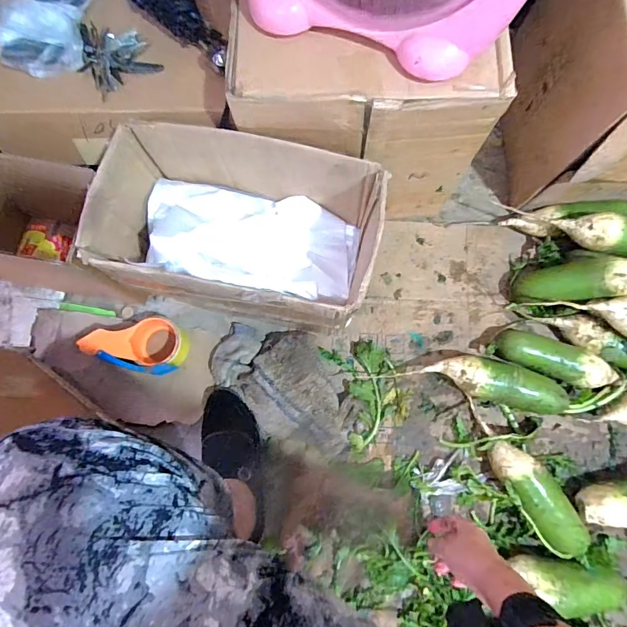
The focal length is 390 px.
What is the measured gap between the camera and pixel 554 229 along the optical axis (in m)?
0.67

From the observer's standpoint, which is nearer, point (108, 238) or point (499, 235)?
point (108, 238)

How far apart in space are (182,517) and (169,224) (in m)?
0.35

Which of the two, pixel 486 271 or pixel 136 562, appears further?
pixel 486 271

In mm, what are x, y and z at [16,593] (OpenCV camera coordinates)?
(-172, 163, 226)

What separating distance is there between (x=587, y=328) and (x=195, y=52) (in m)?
0.72

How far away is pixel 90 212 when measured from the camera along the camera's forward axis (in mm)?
474

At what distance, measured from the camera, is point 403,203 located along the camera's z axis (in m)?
0.68

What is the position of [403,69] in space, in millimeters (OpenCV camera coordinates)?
(103, -278, 443)

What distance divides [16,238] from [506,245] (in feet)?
2.93

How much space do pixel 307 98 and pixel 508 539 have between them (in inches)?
26.81

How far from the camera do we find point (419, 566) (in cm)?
58.6

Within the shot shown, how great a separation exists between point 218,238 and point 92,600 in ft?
1.29

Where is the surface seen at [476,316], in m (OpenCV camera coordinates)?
(0.288, 0.006, 0.687)

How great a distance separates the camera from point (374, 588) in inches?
23.24

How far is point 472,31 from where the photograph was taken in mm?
394

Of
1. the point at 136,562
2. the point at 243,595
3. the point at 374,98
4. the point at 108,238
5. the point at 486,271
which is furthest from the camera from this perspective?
the point at 486,271

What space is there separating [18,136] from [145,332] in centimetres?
34.0

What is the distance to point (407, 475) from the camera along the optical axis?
62.9 cm

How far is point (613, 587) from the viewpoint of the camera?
0.55m

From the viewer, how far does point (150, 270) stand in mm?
469

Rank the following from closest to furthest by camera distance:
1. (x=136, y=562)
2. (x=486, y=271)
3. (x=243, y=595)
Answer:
(x=136, y=562)
(x=243, y=595)
(x=486, y=271)

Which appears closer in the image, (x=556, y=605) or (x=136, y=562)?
(x=136, y=562)
